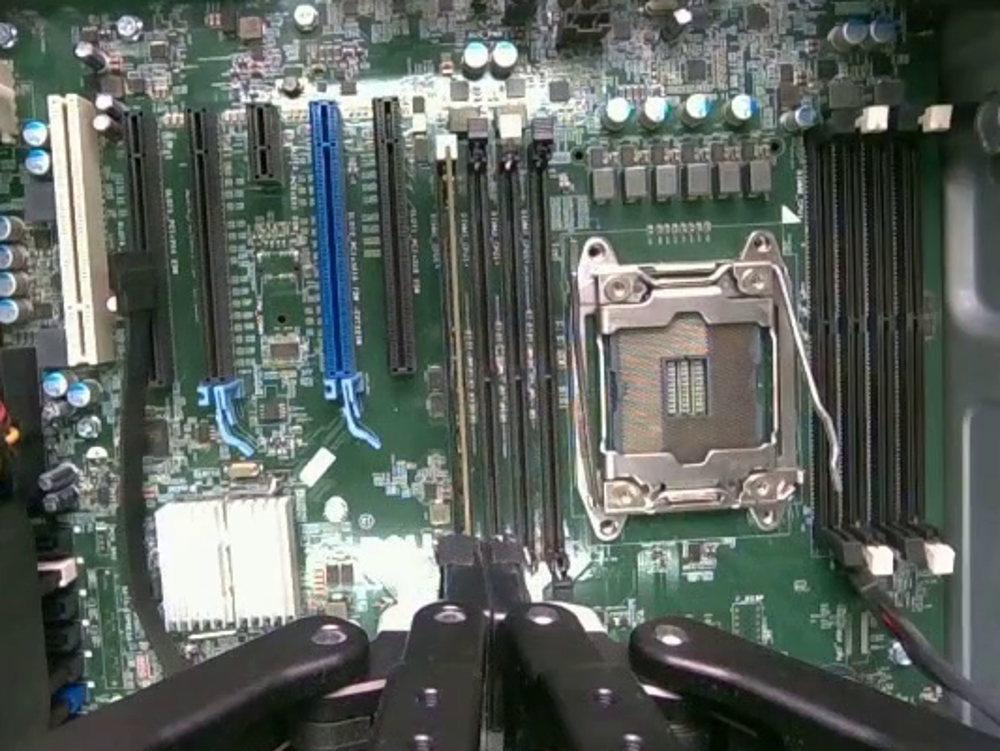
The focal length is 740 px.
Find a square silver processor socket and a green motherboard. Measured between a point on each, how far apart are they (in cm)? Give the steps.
Square silver processor socket: at (680, 374), depth ≈ 25.1 cm
Green motherboard: at (276, 310), depth ≈ 25.1 cm
Offset in the image plane ≈ 13.9 cm
Depth offset = 25.1 − 25.1 = 0.0 cm
Distance = √(offset in the image plane² + depth offset²) = √(13.9² + 0.0²) = 13.9 cm
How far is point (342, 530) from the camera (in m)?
0.255
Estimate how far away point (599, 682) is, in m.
0.088
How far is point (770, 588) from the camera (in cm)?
25.8
